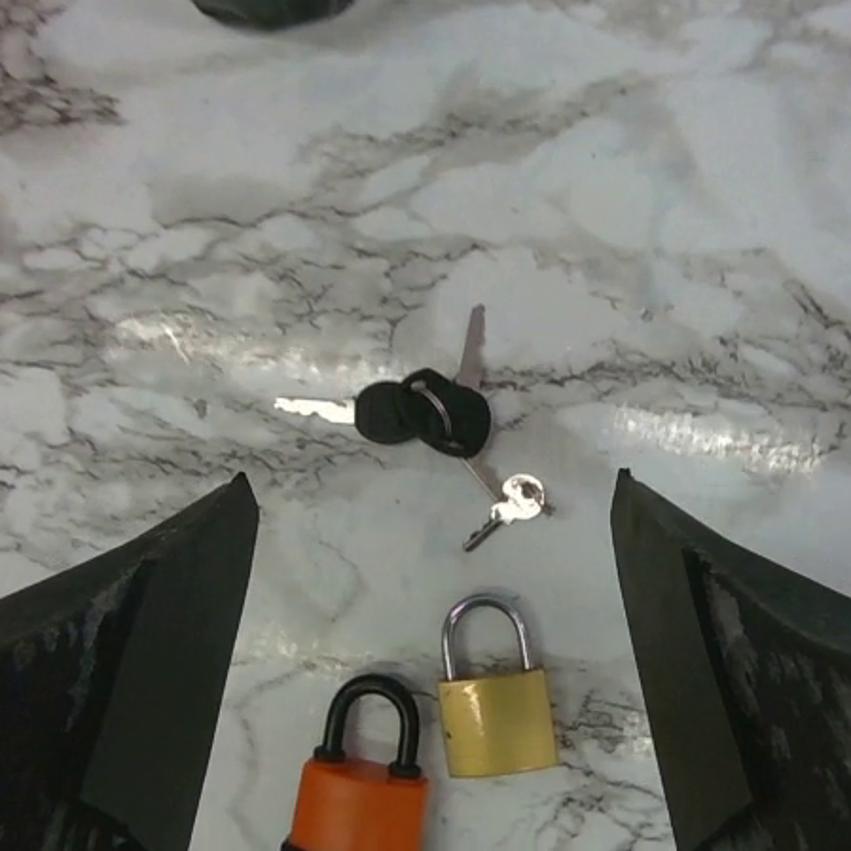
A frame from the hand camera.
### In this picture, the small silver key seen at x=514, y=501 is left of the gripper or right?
Right.

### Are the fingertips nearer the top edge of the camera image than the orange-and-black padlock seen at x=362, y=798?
Yes.

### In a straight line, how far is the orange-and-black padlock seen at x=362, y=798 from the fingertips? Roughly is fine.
14 centimeters.

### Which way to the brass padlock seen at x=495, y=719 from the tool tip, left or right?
Right.

